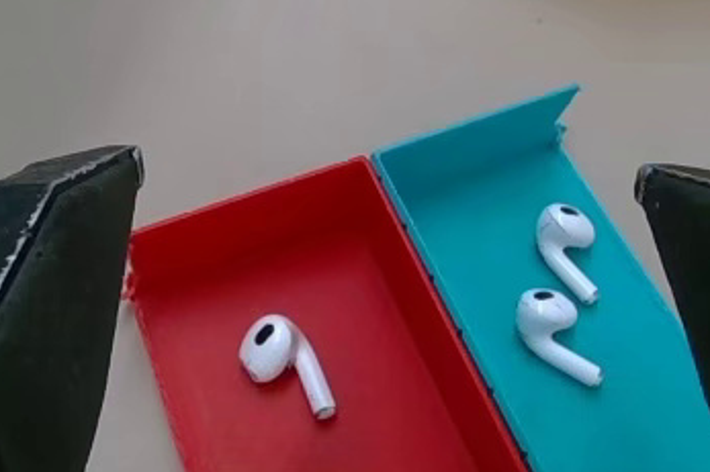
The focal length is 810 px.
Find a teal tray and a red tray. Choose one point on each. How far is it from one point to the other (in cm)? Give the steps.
Teal tray: at (467, 184), depth ≈ 25.5 cm
Red tray: at (314, 250), depth ≈ 24.0 cm
Difference in the image plane ≈ 5.1 cm
Depth difference = 25.5 - 24.0 = 1.5 cm
Straight-line distance = √(difference in the image plane² + depth difference²) = √(5.1² + 1.5²) = 5.3 cm
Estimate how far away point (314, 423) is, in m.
0.212
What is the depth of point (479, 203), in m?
0.252
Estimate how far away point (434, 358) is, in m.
0.216
